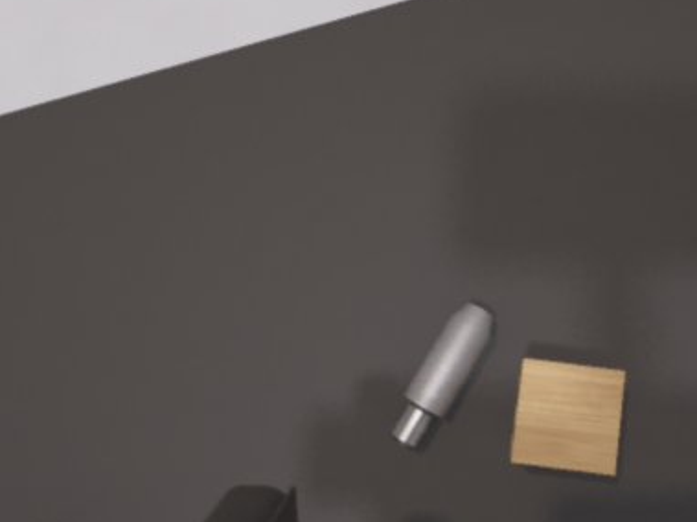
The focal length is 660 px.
Point [554, 289] has a depth from the camera of 22 cm.
In camera coordinates, point [324, 285] has a depth of 24 cm.
Relative to the camera, the cube near [567, 416] sits at a depth of 18 cm.
